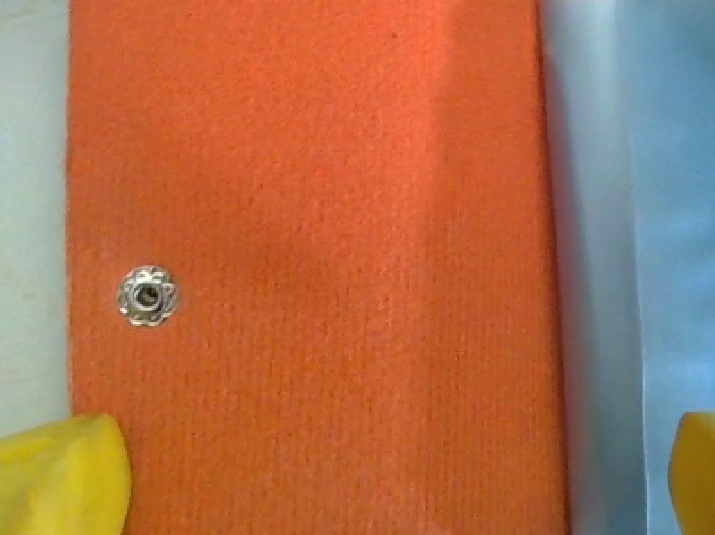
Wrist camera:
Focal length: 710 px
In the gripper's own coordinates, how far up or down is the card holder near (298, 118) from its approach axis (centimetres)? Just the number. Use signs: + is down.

-3.6

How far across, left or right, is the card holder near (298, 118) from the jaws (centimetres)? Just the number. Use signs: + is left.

1.5

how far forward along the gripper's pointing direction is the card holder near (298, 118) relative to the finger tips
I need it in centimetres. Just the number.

3.0

